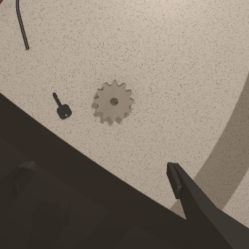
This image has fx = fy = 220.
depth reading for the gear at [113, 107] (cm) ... 30.2
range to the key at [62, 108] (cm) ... 31.5
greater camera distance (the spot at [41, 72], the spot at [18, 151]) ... spot at [18, 151]
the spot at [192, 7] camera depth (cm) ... 28.2
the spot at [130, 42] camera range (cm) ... 29.6
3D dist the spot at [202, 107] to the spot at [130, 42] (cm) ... 14.4
